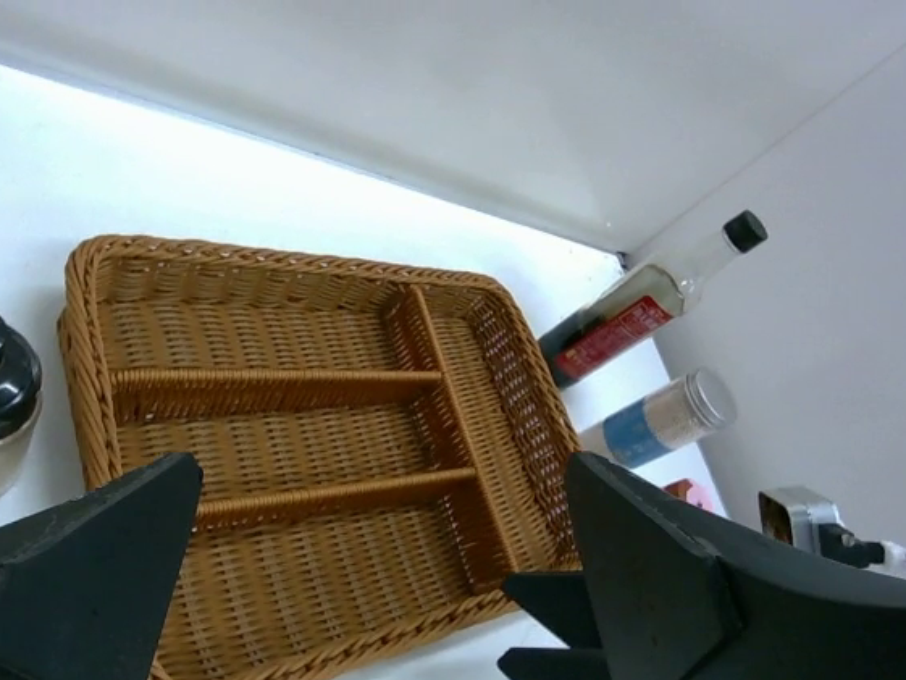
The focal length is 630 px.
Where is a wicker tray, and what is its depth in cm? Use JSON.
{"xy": [370, 415], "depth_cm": 51.8}
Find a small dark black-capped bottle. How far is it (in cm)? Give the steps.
Pixel: (654, 294)
Edge pixels: (635, 268), (670, 321)
Size in the image = sqrt((670 - 635)^2 + (321 - 268)^2) = 64 px
Actual size: about 6.0 cm
Distance = focal length * actual size / size in the image = 630 * 6.0 / 64 = 59.1 cm
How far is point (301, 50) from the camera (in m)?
0.56
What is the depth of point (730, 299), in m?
0.85
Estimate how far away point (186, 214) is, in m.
0.52
